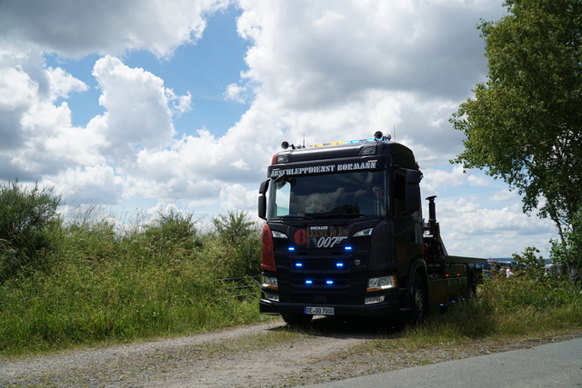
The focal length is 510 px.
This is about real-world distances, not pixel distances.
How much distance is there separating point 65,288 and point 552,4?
23013 mm

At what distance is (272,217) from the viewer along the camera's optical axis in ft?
33.7

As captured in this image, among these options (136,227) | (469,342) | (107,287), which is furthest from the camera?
(136,227)

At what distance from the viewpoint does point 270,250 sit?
10109mm

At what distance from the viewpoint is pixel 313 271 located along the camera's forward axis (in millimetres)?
9656

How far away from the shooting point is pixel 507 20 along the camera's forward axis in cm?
2356

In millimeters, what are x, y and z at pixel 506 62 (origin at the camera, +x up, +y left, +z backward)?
(5543, -9040, -21609)

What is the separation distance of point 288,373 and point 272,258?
3.85 m

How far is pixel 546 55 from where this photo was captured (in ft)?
69.3

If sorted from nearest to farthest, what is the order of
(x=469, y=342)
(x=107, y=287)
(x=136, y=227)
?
(x=469, y=342), (x=107, y=287), (x=136, y=227)

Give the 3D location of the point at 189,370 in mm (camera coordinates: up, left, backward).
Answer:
(-2288, 1315, -6668)

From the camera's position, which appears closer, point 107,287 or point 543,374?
point 543,374

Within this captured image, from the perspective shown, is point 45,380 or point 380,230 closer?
point 45,380

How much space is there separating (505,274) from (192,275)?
8.93m

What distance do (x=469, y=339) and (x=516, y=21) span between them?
1910 cm

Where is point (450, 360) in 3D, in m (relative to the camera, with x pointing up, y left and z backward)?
(-2.34, -2.24, -7.21)

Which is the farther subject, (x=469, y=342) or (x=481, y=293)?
(x=481, y=293)

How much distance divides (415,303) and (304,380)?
4.48 metres

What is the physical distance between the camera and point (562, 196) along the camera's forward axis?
22.9 m

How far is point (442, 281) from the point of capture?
39.0 feet

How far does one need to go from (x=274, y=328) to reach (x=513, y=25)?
700 inches

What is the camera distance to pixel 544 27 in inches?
842

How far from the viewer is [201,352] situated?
26.2 feet
